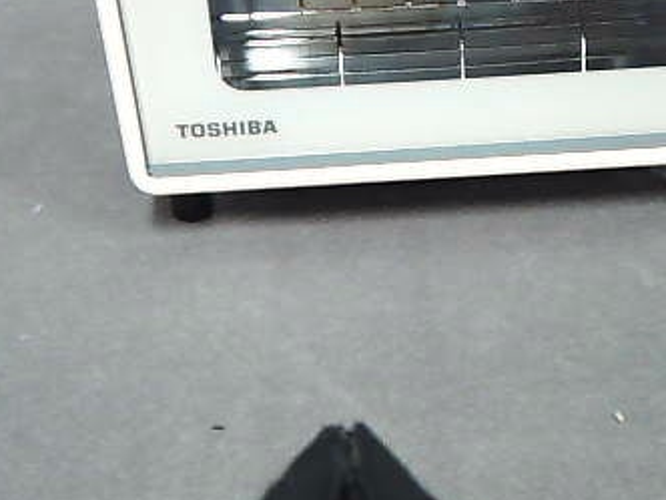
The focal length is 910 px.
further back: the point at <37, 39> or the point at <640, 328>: point at <37, 39>
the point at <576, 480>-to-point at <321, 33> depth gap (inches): 3.6
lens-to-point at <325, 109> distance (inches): 14.9
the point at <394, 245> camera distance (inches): 15.4
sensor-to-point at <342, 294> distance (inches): 14.3
